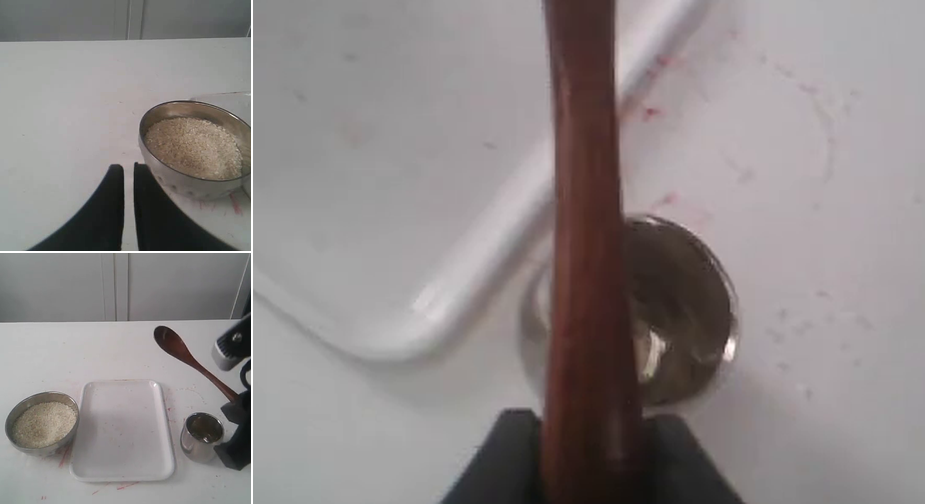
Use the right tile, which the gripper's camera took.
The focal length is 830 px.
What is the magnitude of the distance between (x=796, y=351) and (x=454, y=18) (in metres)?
0.22

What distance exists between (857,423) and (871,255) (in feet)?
0.27

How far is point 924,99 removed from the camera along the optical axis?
0.44 m

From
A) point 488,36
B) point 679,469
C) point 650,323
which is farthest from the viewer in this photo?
point 488,36

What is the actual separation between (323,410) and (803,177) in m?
0.24

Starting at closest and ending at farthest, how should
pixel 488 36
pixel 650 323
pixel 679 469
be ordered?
pixel 679 469, pixel 650 323, pixel 488 36

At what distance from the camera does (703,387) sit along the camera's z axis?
0.974 feet

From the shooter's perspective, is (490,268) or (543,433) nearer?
(543,433)

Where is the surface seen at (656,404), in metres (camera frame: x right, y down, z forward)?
(0.023, 0.054, 0.291)

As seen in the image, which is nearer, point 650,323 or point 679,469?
point 679,469

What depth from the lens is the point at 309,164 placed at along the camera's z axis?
361mm

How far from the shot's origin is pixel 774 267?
0.39m

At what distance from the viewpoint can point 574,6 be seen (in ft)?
0.35

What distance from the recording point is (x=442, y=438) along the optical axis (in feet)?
1.10

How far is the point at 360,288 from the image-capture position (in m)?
0.35

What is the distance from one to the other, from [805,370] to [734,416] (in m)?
0.04

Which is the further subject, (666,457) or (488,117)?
(488,117)

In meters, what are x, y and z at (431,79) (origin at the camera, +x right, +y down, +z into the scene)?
(-0.071, -0.079, 0.386)

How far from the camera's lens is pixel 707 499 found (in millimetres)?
89

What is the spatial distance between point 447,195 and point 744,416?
0.16 metres

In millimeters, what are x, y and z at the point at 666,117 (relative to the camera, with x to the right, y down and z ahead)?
(37, -65, 404)

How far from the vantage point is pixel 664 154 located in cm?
39.7

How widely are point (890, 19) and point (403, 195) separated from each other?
0.908ft
